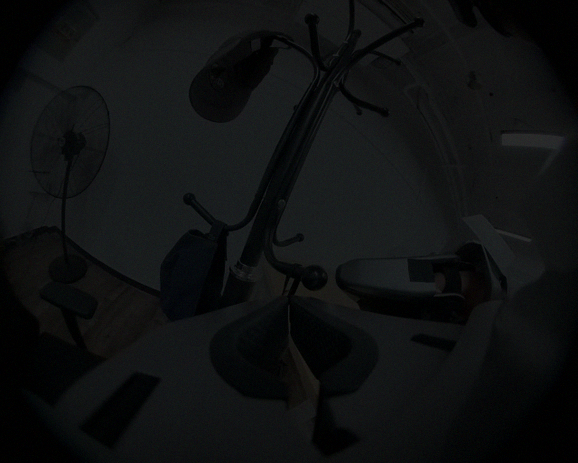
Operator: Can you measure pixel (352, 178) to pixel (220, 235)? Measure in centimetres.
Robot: 141
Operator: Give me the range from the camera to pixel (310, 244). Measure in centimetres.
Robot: 129
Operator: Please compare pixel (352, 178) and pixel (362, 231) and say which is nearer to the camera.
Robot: pixel (352, 178)
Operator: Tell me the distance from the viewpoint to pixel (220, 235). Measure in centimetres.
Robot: 21
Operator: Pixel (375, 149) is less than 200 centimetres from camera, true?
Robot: yep
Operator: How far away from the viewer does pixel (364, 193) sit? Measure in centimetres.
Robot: 136
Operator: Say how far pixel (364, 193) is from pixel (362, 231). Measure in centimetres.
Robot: 43
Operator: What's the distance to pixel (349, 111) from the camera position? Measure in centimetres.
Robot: 109
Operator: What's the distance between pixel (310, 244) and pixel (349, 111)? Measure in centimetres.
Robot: 145
